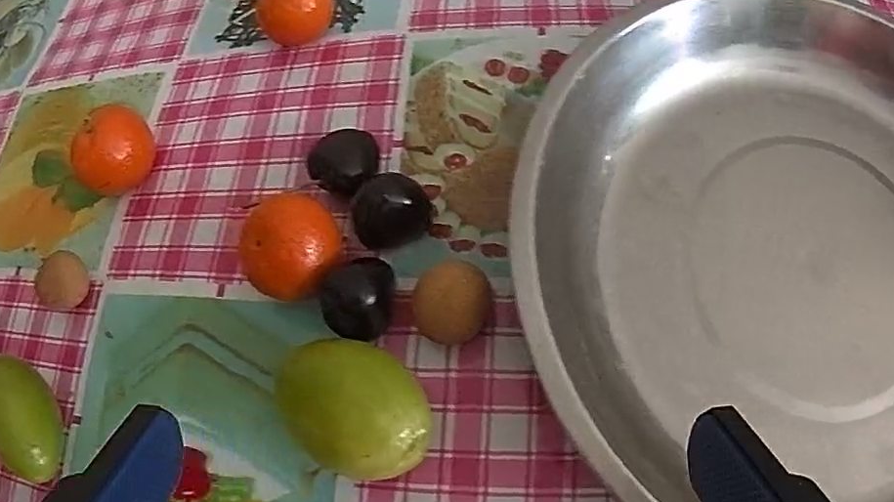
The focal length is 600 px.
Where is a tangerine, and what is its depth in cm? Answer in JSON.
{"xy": [289, 240], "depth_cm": 19.0}
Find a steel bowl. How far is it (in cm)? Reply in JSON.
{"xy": [773, 209], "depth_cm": 19.8}
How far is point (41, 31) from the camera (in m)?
0.332
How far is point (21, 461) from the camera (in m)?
0.171
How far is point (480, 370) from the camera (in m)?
0.190
